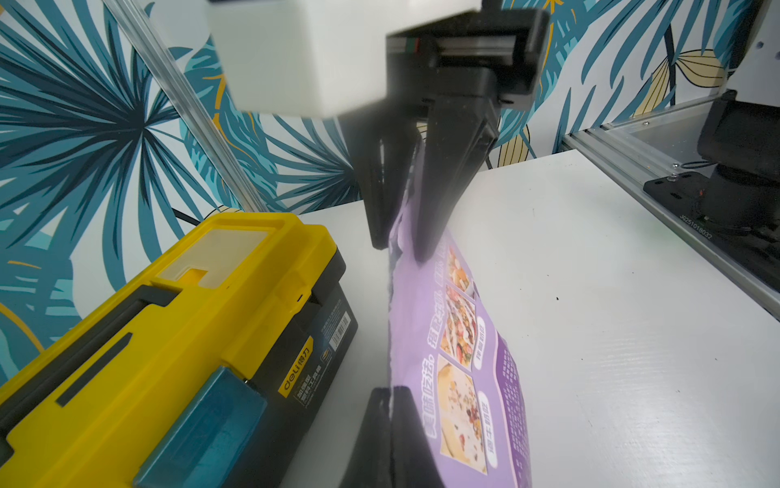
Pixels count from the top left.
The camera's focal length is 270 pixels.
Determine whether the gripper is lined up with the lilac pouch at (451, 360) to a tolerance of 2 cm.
nope
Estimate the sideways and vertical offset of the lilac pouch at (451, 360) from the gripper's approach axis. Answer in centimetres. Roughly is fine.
right 3 cm, then down 2 cm
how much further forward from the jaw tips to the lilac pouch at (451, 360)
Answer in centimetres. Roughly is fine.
approximately 3 cm
